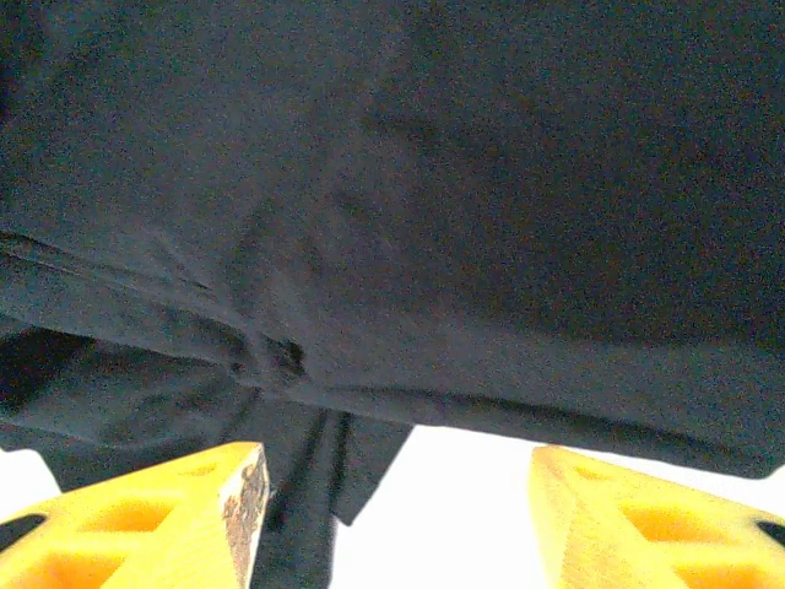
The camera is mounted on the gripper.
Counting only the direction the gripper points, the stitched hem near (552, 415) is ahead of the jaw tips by 4.4 cm.
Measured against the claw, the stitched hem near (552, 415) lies right.
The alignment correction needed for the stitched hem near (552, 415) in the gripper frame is 4.7 cm right and 2.5 cm down.
